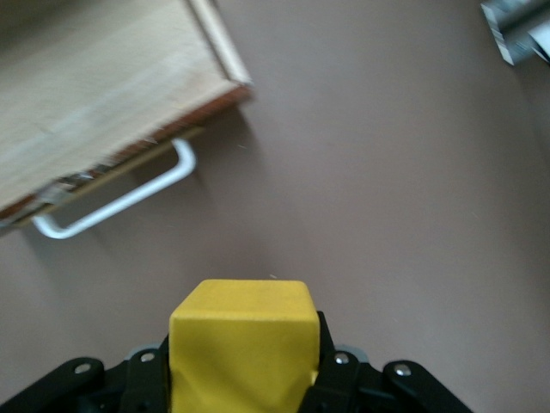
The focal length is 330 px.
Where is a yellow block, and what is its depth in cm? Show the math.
Location: (245, 335)
Endpoints: (169, 346), (318, 346)
Apparent span = 318 − 169 = 149 px
Real span ≈ 5.0 cm
Depth = focal length × real span ÷ apparent span = 330 × 5.0 ÷ 149 = 11.1 cm
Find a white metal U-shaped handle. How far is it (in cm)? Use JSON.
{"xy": [45, 223], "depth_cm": 32.4}
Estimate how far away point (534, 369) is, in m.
0.50
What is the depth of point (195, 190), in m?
0.47
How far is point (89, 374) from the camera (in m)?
0.10
